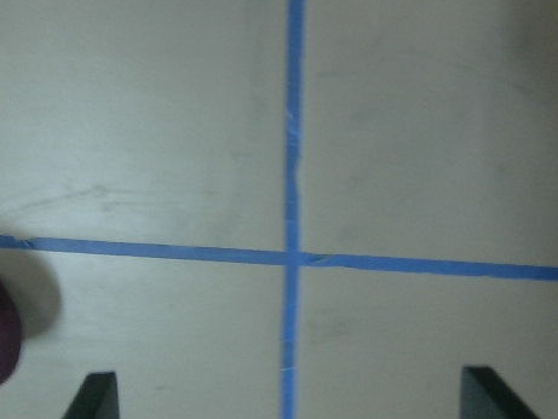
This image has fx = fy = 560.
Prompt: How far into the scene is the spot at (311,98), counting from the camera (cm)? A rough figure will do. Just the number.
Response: 34

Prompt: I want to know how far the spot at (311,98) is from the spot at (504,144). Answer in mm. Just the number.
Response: 116

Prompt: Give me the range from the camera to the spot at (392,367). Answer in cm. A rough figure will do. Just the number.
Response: 40

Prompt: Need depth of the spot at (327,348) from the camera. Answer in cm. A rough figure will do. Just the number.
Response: 39

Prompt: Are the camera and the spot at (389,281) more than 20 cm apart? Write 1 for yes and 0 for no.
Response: 1

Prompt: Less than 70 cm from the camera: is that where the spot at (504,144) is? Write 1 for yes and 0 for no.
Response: 1

